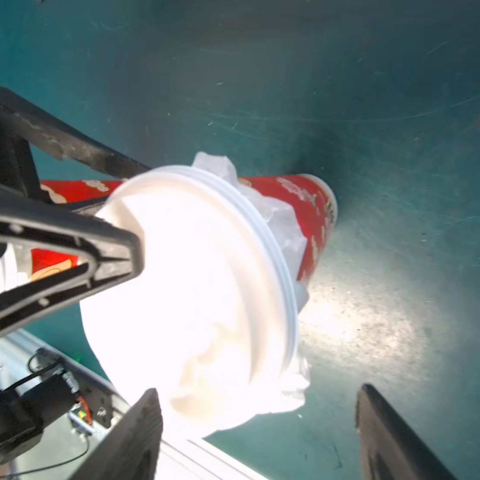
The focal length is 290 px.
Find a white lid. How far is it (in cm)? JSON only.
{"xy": [193, 331], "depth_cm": 10.8}
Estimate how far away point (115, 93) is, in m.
0.333
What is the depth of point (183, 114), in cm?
29.5
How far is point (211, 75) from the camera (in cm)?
27.2
